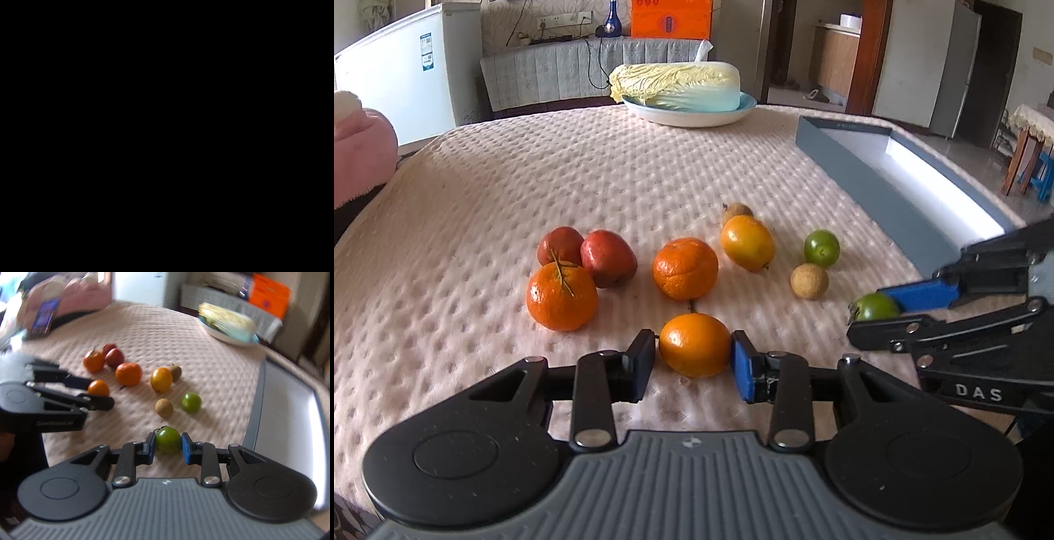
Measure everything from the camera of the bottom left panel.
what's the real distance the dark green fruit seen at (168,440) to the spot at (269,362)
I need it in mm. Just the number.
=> 319
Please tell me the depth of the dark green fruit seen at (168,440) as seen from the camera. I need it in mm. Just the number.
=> 135
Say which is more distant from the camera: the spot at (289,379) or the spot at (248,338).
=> spot at (248,338)
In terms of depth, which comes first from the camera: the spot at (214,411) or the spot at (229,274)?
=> spot at (214,411)
